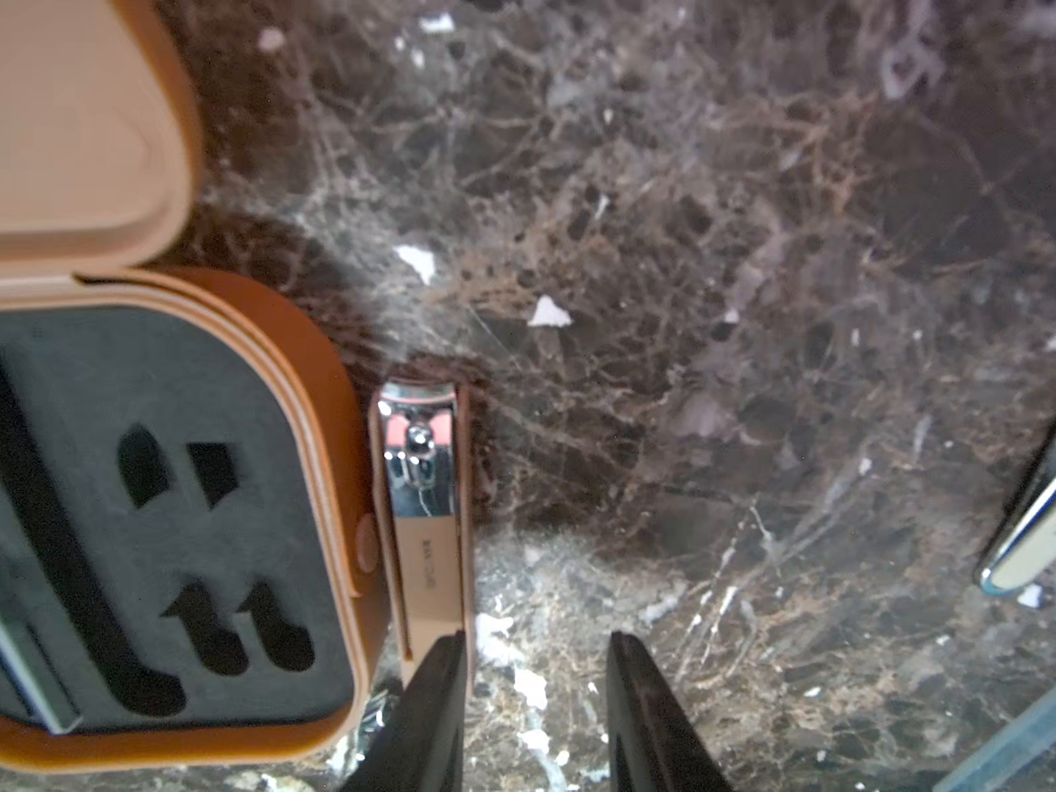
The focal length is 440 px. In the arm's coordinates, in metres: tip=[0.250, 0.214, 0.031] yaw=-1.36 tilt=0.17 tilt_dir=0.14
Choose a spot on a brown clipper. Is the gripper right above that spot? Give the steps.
Brown clipper: pixel (428, 508)
Where the gripper would land: (535, 587)
Error right in the picture ≈ -0.023 m
Error up in the picture ≈ 0.031 m
Picture right, in the arm's axes = (cos(yaw), sin(yaw)) = (cos(-1.36), sin(-1.36)) = (0.209, -0.978)
Picture up, in the arm's axes = (-sin(yaw), cos(yaw)) = (0.978, 0.209)
Move = error right * picture right + error up * picture up = -0.023 * (0.209, -0.978) + 0.031 * (0.978, 0.209) = (0.026, 0.029) m
Goal = tip + move = (0.250, 0.214) + (0.026, 0.029) = (0.276, 0.243) m
Distance to move = sqrt(0.026^2 + 0.029^2) = 0.039 m
Lined up (within 0.02 m)? 0.039 >= 0.02, so no
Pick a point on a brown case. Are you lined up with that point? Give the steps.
Brown case: pixel (112, 513)
Where the gripper would land: (535, 587)
Error right in the picture ≈ -0.085 m
Error up in the picture ≈ 0.032 m
Picture right, in the arm's axes = (cos(yaw), sin(yaw)) = (cos(-1.36), sin(-1.36)) = (0.209, -0.978)
Picture up, in the arm's axes = (-sin(yaw), cos(yaw)) = (0.978, 0.209)
Move = error right * picture right + error up * picture up = -0.085 * (0.209, -0.978) + 0.032 * (0.978, 0.209) = (0.014, 0.090) m
Goal = tip + move = (0.250, 0.214) + (0.014, 0.090) = (0.264, 0.304) m
Distance to move = sqrt(0.014^2 + 0.090^2) = 0.091 m
Lined up (within 0.02 m)? 0.091 >= 0.02, so no
